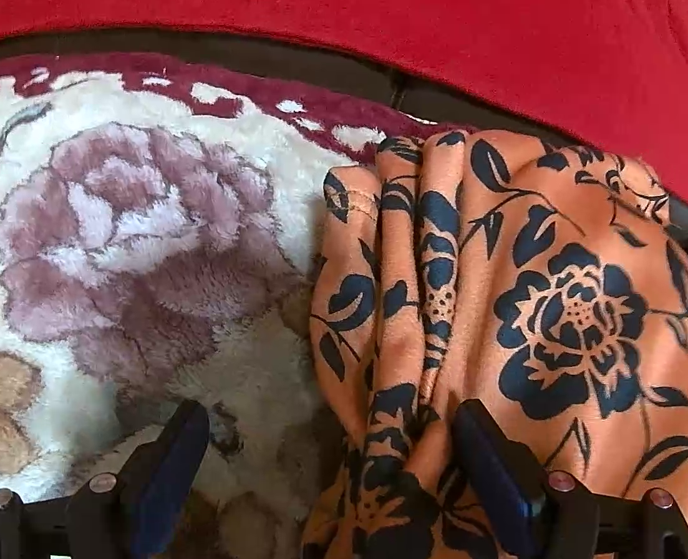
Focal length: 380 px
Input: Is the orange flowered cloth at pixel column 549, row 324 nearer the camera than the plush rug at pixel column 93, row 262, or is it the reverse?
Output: the orange flowered cloth
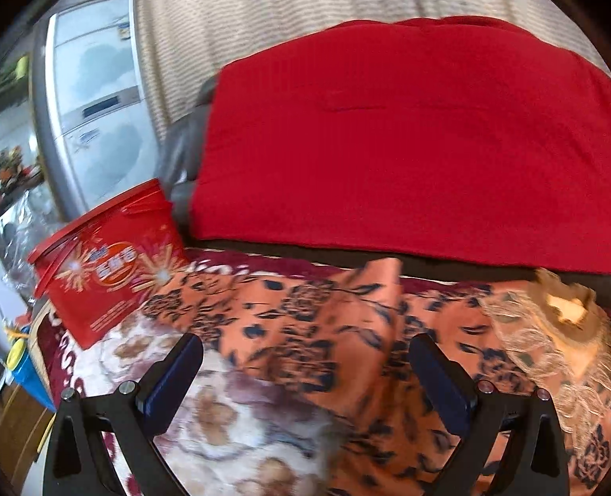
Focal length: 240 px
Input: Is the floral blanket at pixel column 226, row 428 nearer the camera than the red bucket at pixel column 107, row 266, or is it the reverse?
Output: the floral blanket
